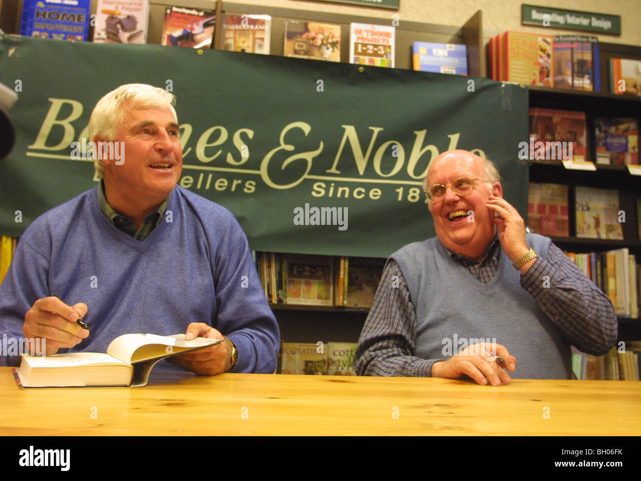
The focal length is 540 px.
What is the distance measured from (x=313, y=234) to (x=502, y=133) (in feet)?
3.59

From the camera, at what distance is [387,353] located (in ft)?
4.93

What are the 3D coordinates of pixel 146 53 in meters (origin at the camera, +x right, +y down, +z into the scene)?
(-0.80, -0.86, 2.46)

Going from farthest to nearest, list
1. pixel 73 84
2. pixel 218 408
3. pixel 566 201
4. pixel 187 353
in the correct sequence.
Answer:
pixel 566 201, pixel 73 84, pixel 187 353, pixel 218 408

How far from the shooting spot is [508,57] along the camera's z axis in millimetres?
2833

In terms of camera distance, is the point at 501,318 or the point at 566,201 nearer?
the point at 501,318

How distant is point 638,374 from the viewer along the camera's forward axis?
8.96 ft

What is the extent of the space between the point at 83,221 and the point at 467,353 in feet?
3.50

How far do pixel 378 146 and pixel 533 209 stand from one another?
95 centimetres

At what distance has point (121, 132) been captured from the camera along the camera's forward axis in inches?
59.2

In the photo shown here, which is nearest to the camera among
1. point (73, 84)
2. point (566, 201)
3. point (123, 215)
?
point (123, 215)

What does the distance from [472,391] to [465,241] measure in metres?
0.74

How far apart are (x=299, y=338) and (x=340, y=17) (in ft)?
5.84

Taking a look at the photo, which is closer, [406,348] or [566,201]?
[406,348]

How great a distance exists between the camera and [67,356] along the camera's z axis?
1.05 metres

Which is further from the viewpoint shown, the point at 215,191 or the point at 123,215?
the point at 215,191

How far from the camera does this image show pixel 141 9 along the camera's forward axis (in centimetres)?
263

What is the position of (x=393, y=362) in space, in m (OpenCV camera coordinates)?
(0.20, 0.33, 1.45)

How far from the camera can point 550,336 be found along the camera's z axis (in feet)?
5.14

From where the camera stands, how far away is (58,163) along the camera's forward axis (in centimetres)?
238

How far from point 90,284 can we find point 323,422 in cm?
92

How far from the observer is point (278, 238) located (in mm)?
2520

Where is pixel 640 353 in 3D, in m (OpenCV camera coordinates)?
(1.65, 0.58, 2.75)
